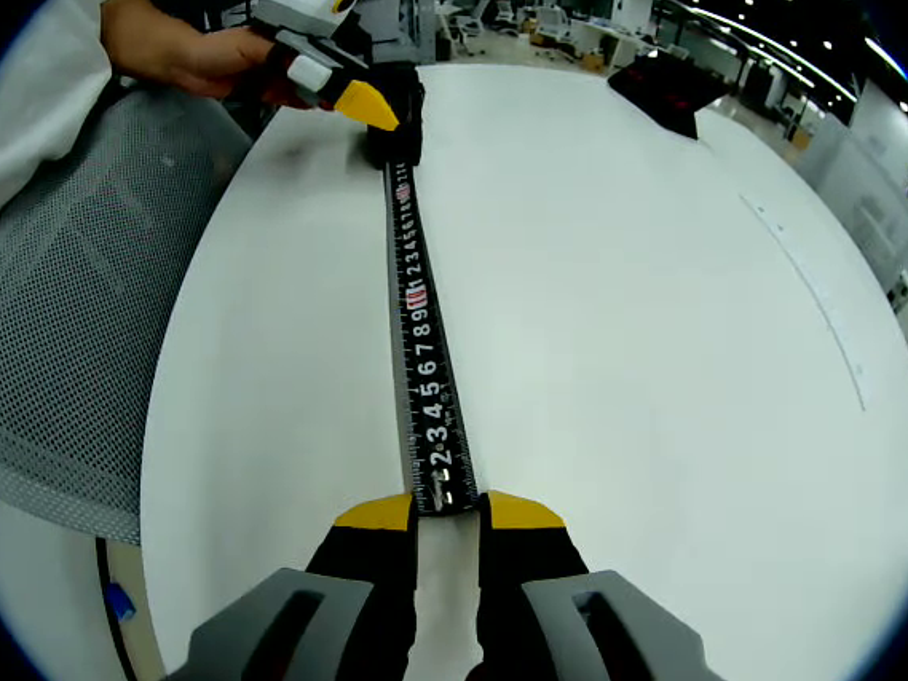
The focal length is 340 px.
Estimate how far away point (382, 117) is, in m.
0.208
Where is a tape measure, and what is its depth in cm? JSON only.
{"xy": [442, 482], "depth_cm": 11.3}
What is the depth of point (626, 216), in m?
0.229
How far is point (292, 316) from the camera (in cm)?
17.6
